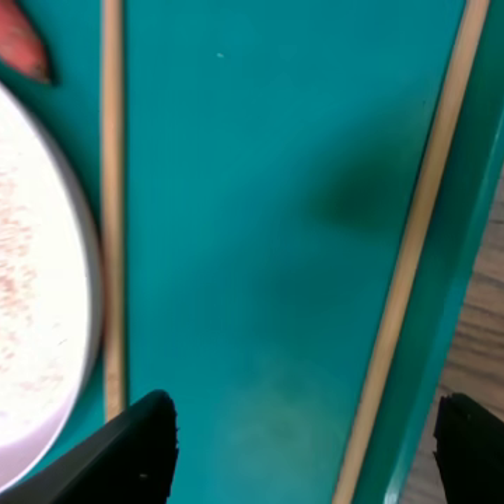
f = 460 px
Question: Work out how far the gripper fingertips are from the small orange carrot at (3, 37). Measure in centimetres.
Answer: 15.9 cm

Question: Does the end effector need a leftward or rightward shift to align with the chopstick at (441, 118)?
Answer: right

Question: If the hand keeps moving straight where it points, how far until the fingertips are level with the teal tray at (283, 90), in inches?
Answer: 3.4 in

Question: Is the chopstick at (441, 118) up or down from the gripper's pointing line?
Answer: up

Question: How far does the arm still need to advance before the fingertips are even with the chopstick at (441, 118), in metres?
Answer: 0.073 m

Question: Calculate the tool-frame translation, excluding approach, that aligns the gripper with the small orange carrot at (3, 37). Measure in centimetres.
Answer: left by 10.3 cm / up by 7.3 cm

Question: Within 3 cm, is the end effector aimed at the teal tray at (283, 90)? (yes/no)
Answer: no

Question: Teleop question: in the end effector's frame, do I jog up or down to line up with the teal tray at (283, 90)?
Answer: up

